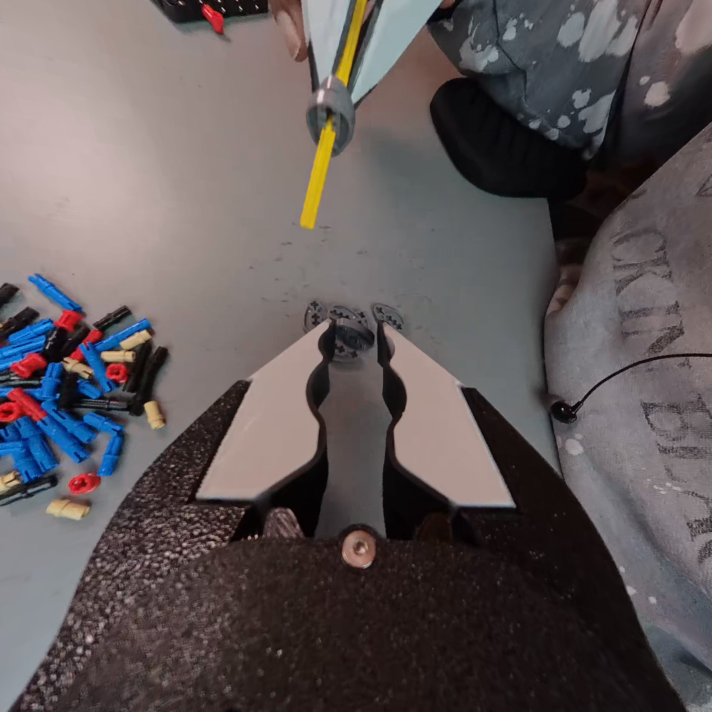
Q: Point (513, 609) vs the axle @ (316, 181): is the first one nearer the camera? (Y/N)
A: Y
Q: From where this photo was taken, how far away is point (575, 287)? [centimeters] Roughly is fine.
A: 24 centimeters
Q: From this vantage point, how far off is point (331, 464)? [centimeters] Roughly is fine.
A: 16 centimeters
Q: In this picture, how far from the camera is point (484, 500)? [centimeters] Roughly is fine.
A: 6 centimeters
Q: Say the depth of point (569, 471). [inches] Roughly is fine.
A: 8 inches
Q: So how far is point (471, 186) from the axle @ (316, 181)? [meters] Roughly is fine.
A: 0.22 meters
